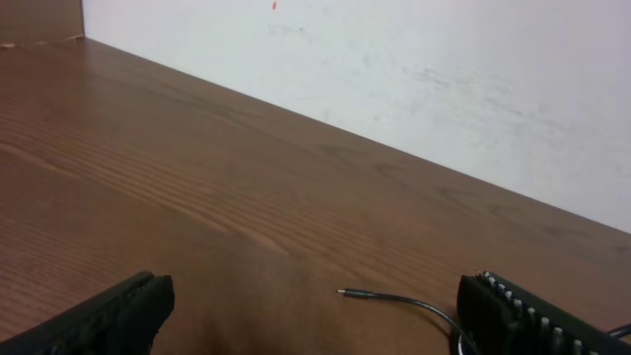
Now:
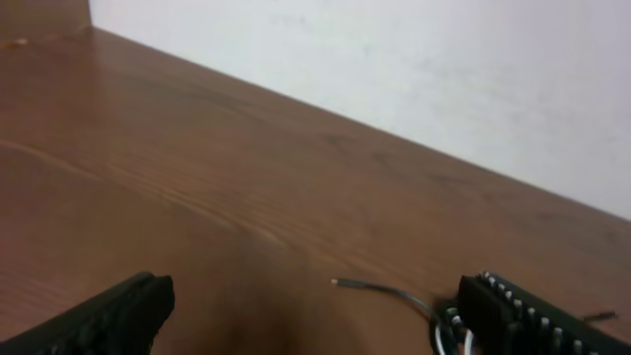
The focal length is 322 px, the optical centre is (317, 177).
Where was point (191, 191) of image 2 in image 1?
[183, 194]
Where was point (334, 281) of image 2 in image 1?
[341, 291]
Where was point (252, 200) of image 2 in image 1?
[249, 205]
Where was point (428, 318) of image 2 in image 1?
[447, 332]
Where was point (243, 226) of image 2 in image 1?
[239, 231]
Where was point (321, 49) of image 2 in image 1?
[320, 61]
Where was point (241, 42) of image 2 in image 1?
[238, 54]
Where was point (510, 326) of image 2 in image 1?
on the gripper
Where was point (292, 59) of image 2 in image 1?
[290, 71]
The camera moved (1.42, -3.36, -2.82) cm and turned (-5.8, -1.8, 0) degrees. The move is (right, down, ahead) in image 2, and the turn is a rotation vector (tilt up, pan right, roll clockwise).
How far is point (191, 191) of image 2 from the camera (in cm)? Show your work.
Match in image 1: (183, 194)
Lens distortion: small
Without the rotation = (183, 194) rotated by (5.8, 1.8, 0) degrees = (195, 161)
Parallax in y = 161 − 191 = -30 px
Pixels from centre = 161 − 177 = -16 px
Depth = (focal length × move down − pixels from centre × move ahead) / parallax = (322 × (-3.36) − (-16) × (-2.82)) / (-30) = (-1081.92 − 45.12) / (-30) = -1127.04 / (-30) = 37.6 cm
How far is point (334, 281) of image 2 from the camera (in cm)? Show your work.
Match in image 1: (341, 291)
Lens distortion: small
Without the rotation = (341, 291) rotated by (5.8, 1.8, 0) degrees = (350, 256)
Parallax in y = 256 − 281 = -25 px
Pixels from centre = 256 − 177 = 79 px
Depth = (focal length × move down − pixels from centre × move ahead) / parallax = (322 × (-3.36) − 79 × (-2.82)) / (-25) = (-1081.92 − (-222.78)) / (-25) = -859.14 / (-25) = 34.4 cm
